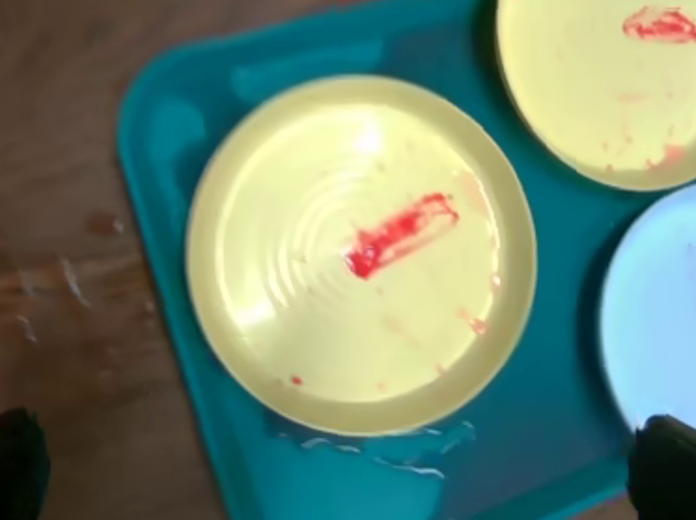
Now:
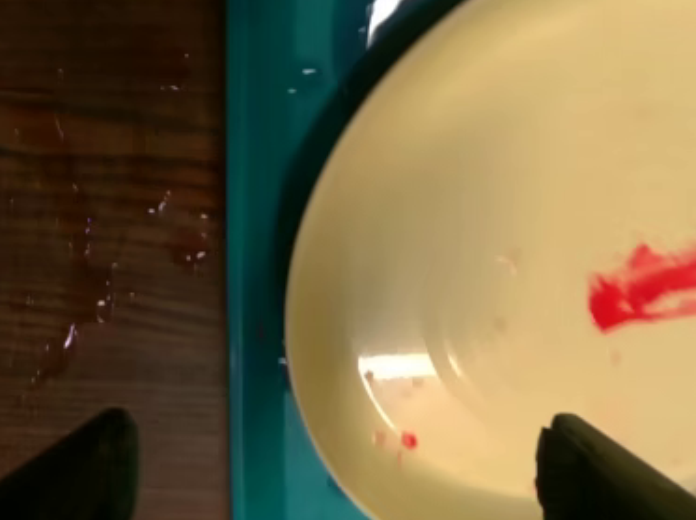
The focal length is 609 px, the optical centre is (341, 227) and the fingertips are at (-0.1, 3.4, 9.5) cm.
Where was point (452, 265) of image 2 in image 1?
[272, 269]
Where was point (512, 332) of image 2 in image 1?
[318, 295]
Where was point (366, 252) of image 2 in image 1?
[226, 277]
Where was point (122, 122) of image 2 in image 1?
[93, 259]
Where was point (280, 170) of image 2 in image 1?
[174, 257]
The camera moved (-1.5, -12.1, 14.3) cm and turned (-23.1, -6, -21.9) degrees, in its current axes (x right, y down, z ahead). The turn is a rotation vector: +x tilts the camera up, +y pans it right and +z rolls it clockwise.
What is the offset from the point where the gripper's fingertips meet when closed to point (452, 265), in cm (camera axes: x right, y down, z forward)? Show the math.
Match in image 1: (272, 269)
Lens distortion: small
With the camera's turn undone = (272, 269) rotated by (23.1, 6, 21.9) degrees = (371, 3)
Parallax in y = 3 - 265 = -262 px
Pixels from centre = 3 - 227 = -224 px
Depth = (focal length * move down - pixels from centre * move ahead) / parallax = (609 * (-12.1) - (-224) * 14.3) / (-262) = (-7368.9 - (-3203.2)) / (-262) = -4165.7 / (-262) = 15.9 cm
Right of the camera = (x - centre x) * depth / focal length = (452 - 341) * 15.9 / 609 = 2.9 cm
Down from the camera = (y - centre y) * depth / focal length = (265 - 227) * 15.9 / 609 = 1.0 cm
From the fingertips = (right, down, depth) - fingertips = (2.9, 1.0, 15.9) - (-0.1, 3.4, 9.5) = (3.0, -2.4, 6.4) cm
Between the fingers? no
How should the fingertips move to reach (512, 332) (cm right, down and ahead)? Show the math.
Match in image 1: (318, 295)
Lens distortion: small
With the camera's turn undone = (318, 295) rotated by (23.1, 6, 21.9) degrees = (405, 48)
Parallax in y = 48 - 332 = -284 px
Pixels from centre = 48 - 227 = -179 px
Depth = (focal length * move down - pixels from centre * move ahead) / parallax = (609 * (-12.1) - (-179) * 14.3) / (-284) = (-7368.9 - (-2559.7)) / (-284) = -4809.2 / (-284) = 16.9 cm
Right of the camera = (x - centre x) * depth / focal length = (512 - 341) * 16.9 / 609 = 4.7 cm
Down from the camera = (y - centre y) * depth / focal length = (332 - 227) * 16.9 / 609 = 2.9 cm
From the fingertips = (right, down, depth) - fingertips = (4.7, 2.9, 16.9) - (-0.1, 3.4, 9.5) = (4.8, -0.5, 7.4) cm
Between the fingers? no
